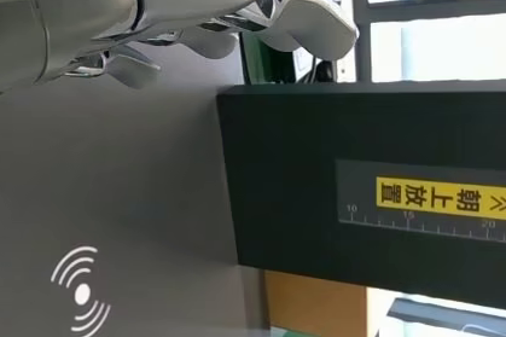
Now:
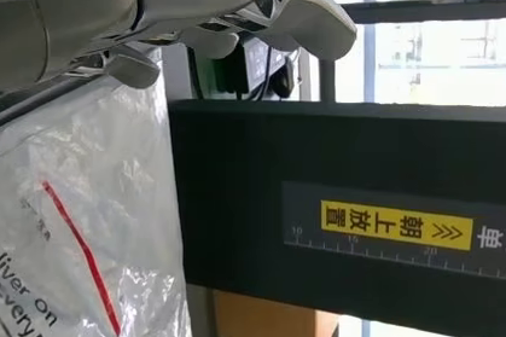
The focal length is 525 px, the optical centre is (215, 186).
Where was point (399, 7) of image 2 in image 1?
[436, 3]
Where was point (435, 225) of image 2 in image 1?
[493, 197]
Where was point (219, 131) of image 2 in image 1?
[273, 113]
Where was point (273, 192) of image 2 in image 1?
[327, 171]
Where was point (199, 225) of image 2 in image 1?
[254, 207]
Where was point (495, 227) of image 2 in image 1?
out of view
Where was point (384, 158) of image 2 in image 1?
[440, 133]
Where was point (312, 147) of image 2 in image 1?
[366, 125]
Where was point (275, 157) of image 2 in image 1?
[330, 136]
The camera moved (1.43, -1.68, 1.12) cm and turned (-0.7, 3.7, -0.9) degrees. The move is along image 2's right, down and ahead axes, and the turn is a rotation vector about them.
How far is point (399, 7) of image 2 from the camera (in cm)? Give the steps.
Same point in image 1: (436, 3)
Lens distortion: small
Without the rotation = (436, 3) rotated by (0.7, -3.7, 0.9) degrees = (401, 4)
Disparity in y = 4 - 7 = -3 px, too small to triangulate
Depth by eye ≈ 264.6 cm
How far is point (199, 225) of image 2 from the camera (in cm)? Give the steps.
Same point in image 1: (254, 207)
Lens distortion: small
Without the rotation = (254, 207) rotated by (0.7, -3.7, 0.9) degrees = (220, 201)
Disparity in y = 201 - 225 = -24 px
Pixels from centre = 201 - 186 = 15 px
Depth = (focal length × move down - pixels from centre × move ahead) / disparity = (525 × (-1.68) - 15 × 1.12) / (-24) = (-882 - 16.8) / (-24) = -898.8 / (-24) = 37.4 cm
